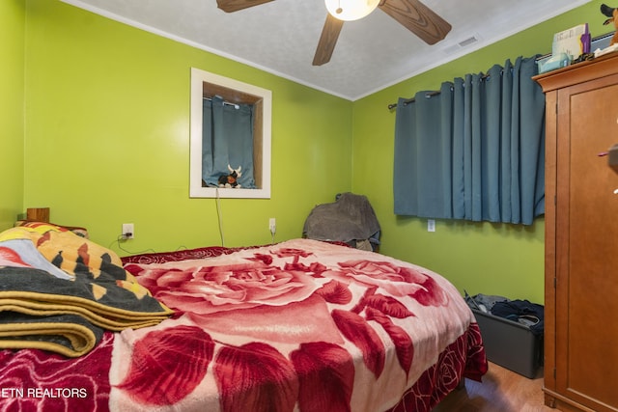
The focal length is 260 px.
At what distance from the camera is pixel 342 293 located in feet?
3.41

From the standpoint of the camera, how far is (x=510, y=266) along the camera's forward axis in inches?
78.0

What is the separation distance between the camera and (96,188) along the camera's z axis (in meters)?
1.80

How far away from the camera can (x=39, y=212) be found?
59.6 inches

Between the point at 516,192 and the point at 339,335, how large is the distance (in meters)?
1.76

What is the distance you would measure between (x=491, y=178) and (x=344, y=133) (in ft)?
5.54

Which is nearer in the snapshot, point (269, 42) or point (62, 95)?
point (62, 95)

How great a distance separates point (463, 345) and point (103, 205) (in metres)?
2.29

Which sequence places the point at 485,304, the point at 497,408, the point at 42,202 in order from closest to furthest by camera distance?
the point at 497,408 < the point at 42,202 < the point at 485,304

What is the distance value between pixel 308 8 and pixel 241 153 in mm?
1352

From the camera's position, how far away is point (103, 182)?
183 cm

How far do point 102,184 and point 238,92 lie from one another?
1325mm

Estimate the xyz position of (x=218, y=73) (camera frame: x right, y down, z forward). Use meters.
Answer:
(-0.78, -1.15, 2.28)

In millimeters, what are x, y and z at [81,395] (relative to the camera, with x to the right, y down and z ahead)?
(-423, 352, 488)

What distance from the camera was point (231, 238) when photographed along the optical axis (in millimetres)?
2385

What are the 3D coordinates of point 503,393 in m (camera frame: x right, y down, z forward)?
(1.10, 1.06, 1.49)

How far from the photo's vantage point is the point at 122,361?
22.9 inches

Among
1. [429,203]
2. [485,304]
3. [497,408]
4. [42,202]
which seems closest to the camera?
[497,408]

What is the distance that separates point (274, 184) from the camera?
263 cm

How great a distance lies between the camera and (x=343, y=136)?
3.19m

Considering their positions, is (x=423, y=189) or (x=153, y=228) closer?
(x=153, y=228)

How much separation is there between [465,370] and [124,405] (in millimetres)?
1400

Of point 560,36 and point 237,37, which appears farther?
point 237,37
